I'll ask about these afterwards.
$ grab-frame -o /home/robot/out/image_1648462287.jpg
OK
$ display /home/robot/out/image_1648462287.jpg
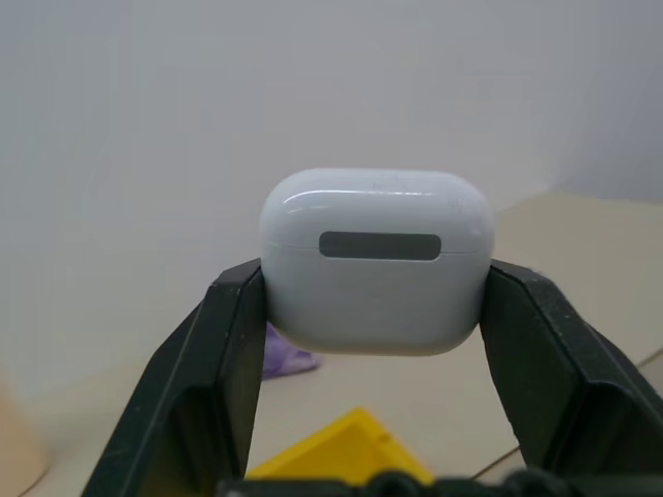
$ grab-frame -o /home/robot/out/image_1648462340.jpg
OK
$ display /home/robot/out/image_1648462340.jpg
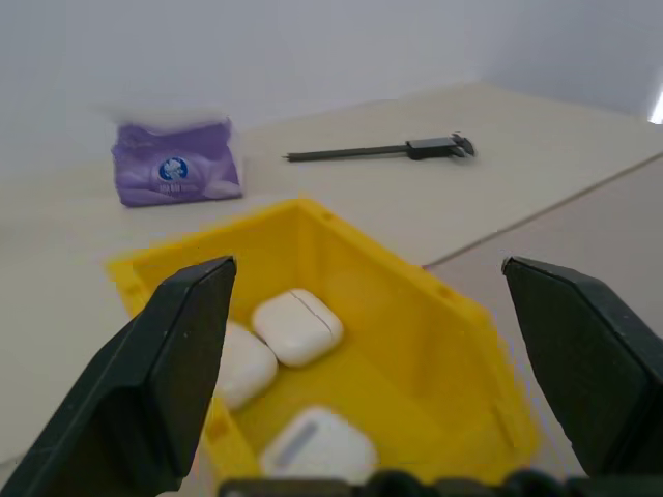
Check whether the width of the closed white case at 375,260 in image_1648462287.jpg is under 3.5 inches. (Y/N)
Y
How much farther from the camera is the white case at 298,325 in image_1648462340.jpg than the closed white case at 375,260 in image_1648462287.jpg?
5.8 inches
